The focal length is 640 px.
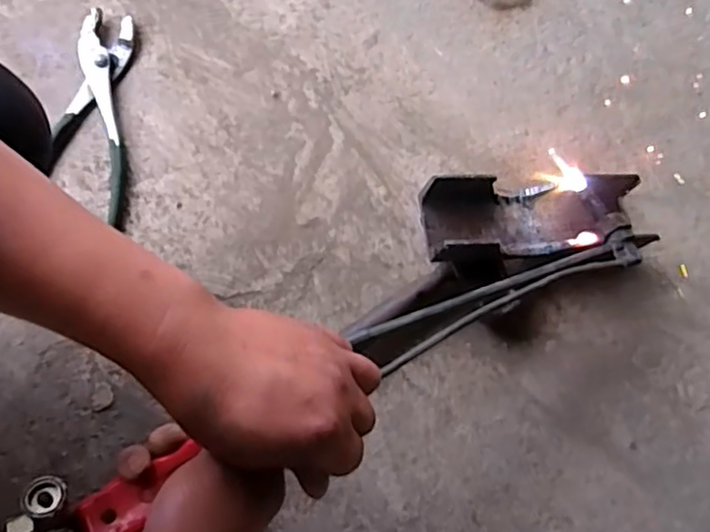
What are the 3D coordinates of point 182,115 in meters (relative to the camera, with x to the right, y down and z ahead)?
(-0.169, -0.148, 0.627)

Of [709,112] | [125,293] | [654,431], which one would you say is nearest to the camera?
[125,293]

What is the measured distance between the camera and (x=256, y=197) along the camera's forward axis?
61.1 cm

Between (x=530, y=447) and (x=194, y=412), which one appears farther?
(x=530, y=447)

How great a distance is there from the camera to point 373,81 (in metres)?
0.633

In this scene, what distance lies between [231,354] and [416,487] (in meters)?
0.298

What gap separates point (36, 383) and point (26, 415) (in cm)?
3.0

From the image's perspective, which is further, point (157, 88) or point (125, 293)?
point (157, 88)

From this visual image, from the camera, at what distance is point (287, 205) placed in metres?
0.607

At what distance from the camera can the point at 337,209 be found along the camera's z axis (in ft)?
1.995

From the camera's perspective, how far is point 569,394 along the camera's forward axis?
571mm

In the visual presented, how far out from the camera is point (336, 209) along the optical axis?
0.608 metres

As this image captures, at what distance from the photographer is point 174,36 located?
64.5 centimetres

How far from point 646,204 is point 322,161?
0.312 meters

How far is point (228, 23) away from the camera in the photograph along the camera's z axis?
0.647m

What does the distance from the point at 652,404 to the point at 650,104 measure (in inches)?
11.46

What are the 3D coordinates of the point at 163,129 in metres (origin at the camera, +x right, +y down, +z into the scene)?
(-0.187, -0.133, 0.624)

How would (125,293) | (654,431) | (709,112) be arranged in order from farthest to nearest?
(709,112) → (654,431) → (125,293)

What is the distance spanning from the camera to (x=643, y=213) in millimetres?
603

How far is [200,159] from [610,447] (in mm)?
461

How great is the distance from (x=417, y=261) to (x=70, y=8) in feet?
1.423

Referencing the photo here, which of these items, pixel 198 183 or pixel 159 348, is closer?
pixel 159 348

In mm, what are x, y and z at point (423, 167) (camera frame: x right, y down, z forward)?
(65, -95, 610)
